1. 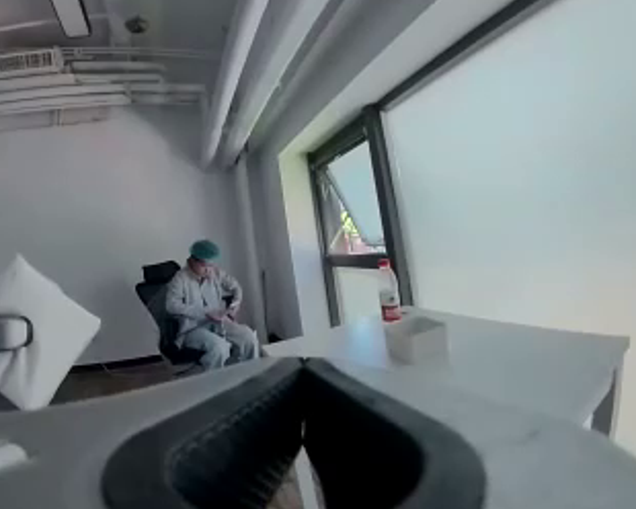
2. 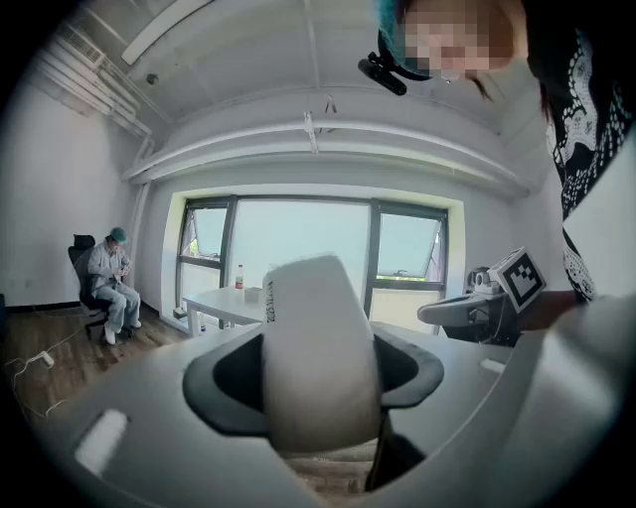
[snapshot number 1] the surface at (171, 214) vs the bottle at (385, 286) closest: The bottle at (385, 286)
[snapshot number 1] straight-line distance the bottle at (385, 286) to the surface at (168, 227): 2.60 m
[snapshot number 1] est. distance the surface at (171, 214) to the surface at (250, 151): 1.03 m
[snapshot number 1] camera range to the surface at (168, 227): 2.90 m
